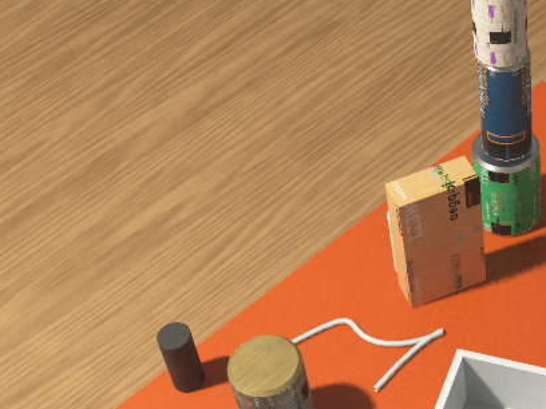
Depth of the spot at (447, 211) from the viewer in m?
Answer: I'd estimate 1.33 metres.
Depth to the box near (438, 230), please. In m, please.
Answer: Around 1.34 metres.
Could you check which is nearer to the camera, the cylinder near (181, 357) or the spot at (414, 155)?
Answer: Going with the cylinder near (181, 357).
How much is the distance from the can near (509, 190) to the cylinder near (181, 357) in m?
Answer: The distance is about 0.39 metres.
